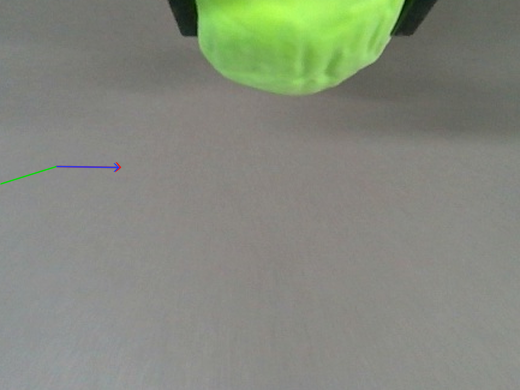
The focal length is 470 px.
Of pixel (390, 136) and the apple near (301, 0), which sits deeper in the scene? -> Pixel (390, 136)
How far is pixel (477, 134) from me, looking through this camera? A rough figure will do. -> About 10 inches
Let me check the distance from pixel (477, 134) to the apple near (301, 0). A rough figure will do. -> About 7 inches
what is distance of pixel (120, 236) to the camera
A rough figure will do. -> About 10 inches
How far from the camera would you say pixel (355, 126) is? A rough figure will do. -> About 10 inches
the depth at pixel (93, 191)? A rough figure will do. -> About 10 inches
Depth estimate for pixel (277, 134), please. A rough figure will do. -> About 10 inches
